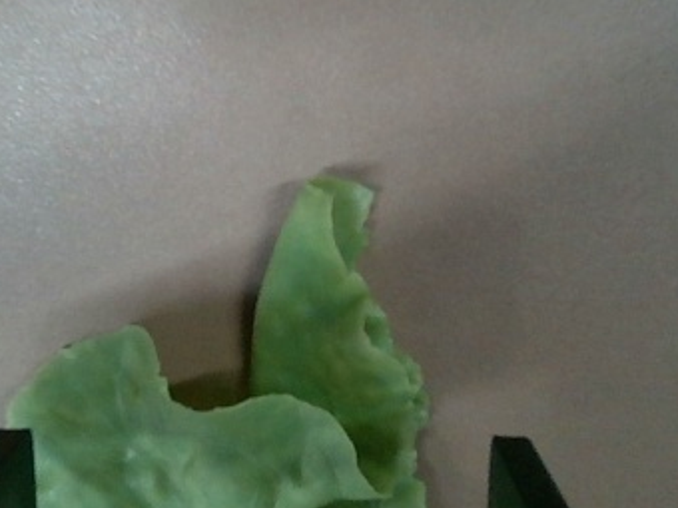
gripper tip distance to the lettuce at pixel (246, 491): 0.5 centimeters.
